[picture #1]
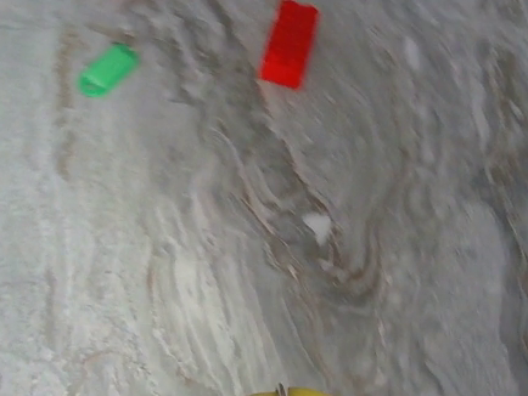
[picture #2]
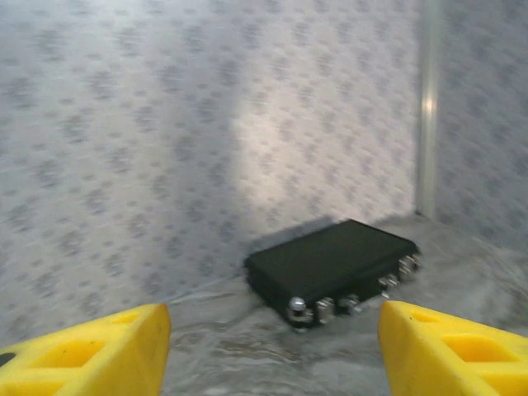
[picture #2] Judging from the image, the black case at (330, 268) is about 311 mm long.
